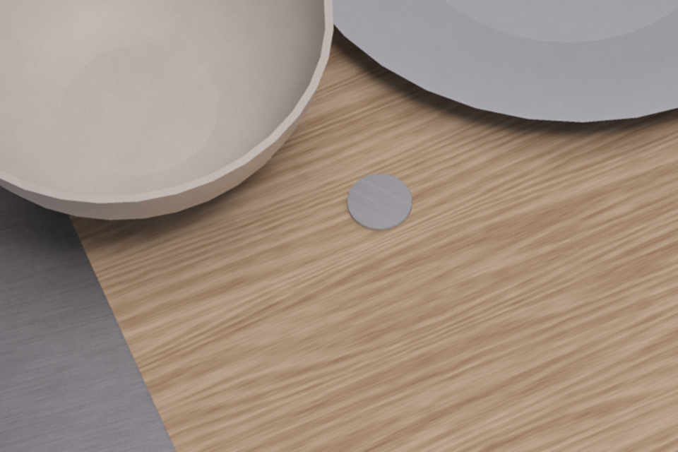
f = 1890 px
Measured from the camera, the coin located at [379, 202] is 0.723 m away.
The distance from the camera to pixel [632, 75] is 0.738 m.
In this image, the depth of pixel [561, 349] is roughly 0.692 m.
Straight-line distance, pixel [508, 88] to the coin located at [379, 202]: 0.067 m.
The depth at pixel [508, 88] is 0.732 m.
Pixel [640, 4] sits 0.767 m from the camera.
Pixel [32, 6] lies at roughly 0.752 m from the camera.
A straight line from pixel [32, 6] to pixel [521, 93] would be 0.198 m long.
